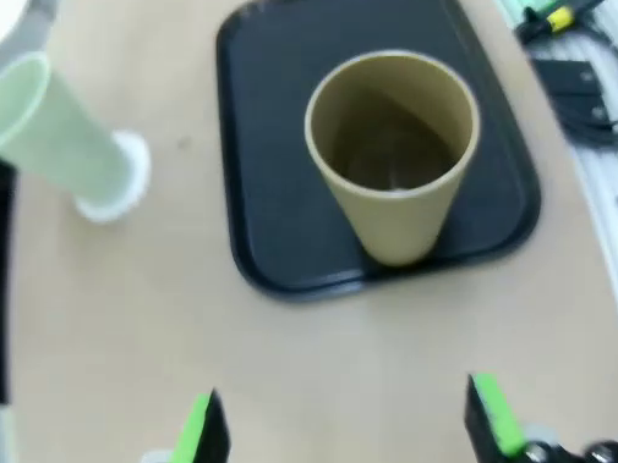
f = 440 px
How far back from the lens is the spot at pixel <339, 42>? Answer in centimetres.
43.0
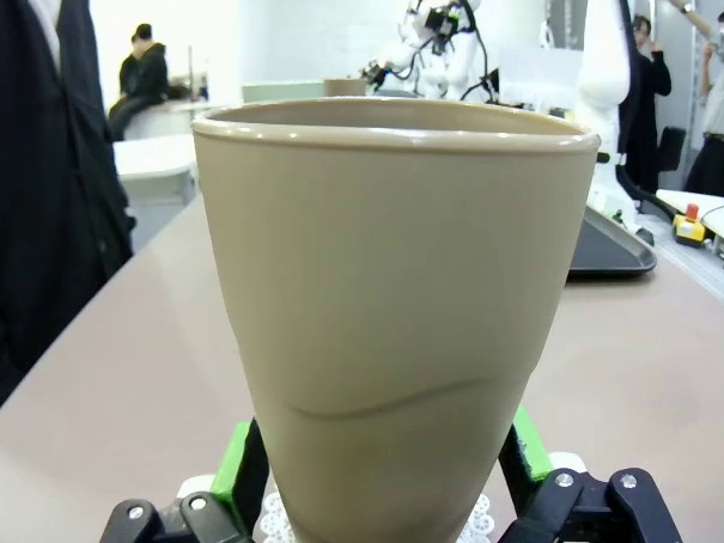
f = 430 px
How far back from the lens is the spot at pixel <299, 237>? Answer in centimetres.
6.1
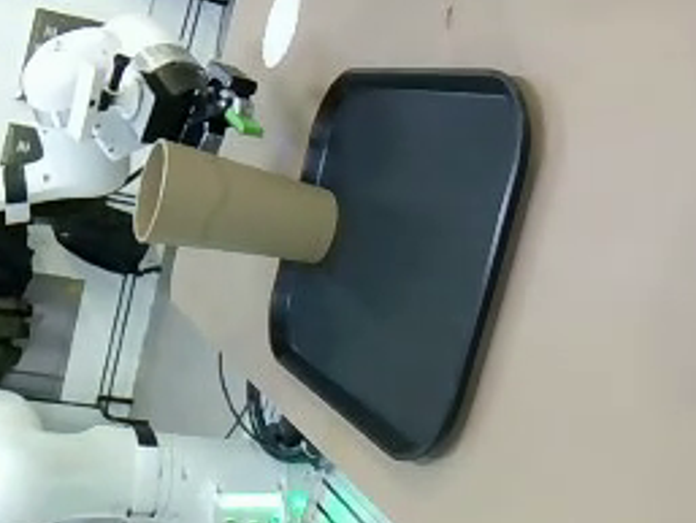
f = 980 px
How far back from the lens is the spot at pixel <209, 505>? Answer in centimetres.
109.7
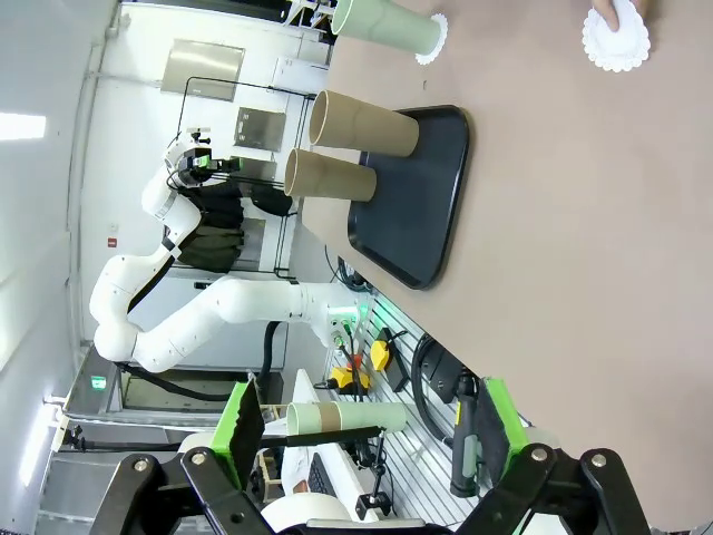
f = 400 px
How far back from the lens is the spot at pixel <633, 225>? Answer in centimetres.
28.0
